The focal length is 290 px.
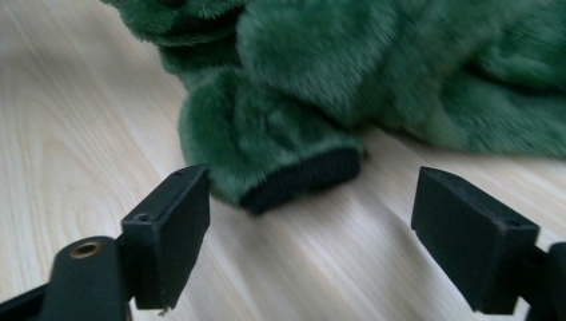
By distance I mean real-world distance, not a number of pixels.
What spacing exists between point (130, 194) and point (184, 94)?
0.062 meters

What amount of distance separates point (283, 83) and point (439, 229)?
0.069m

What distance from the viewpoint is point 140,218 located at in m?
0.061

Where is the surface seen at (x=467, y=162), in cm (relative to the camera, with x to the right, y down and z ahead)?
(7.8, 0.1, 12.1)

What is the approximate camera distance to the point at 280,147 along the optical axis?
3.98 inches

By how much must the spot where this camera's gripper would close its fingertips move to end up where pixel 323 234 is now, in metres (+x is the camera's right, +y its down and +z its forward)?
(0.007, 0.022, 0.001)

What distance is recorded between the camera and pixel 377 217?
0.114 meters

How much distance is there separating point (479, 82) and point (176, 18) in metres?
0.133

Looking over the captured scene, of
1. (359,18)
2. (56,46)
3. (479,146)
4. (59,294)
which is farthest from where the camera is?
(56,46)

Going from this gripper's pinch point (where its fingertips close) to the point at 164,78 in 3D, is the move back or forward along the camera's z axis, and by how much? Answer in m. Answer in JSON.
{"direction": "forward", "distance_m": 0.057}

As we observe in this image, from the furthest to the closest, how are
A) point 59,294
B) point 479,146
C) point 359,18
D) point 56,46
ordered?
point 56,46
point 479,146
point 359,18
point 59,294

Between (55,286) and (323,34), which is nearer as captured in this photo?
(55,286)

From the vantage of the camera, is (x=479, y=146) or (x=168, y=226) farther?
(x=479, y=146)

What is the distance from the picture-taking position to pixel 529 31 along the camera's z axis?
12.3 cm

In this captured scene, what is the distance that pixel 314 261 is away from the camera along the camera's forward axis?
0.109m

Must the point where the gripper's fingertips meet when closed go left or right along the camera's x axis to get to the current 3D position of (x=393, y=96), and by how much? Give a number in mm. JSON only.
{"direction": "right", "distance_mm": 35}

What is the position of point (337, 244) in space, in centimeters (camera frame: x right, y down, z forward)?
(2.1, 3.2, 11.1)

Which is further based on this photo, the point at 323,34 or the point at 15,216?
the point at 15,216

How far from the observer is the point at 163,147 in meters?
0.144

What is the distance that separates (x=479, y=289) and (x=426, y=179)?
3.1cm

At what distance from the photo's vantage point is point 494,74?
0.126 metres

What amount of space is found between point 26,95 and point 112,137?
80 millimetres

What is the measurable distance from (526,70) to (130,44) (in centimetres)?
21.9

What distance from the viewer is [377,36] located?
3.93 inches

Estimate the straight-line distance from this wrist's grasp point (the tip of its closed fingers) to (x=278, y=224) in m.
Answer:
0.023

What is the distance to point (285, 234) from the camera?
0.377 feet

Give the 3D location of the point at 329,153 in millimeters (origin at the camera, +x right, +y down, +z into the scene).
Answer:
(18, -3, 112)
